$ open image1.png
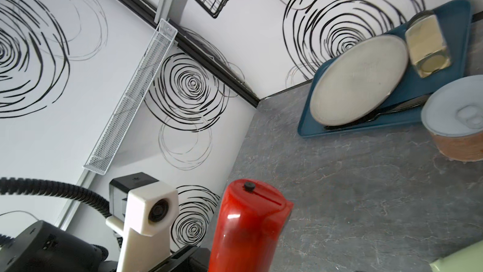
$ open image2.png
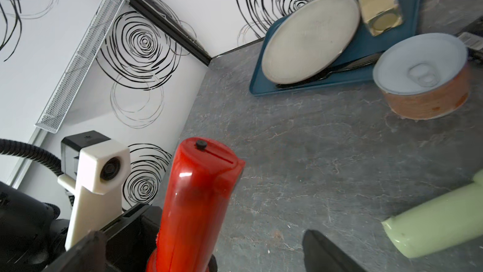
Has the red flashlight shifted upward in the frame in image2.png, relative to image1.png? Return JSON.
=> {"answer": "yes"}
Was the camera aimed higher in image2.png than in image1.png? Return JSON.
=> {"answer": "no"}
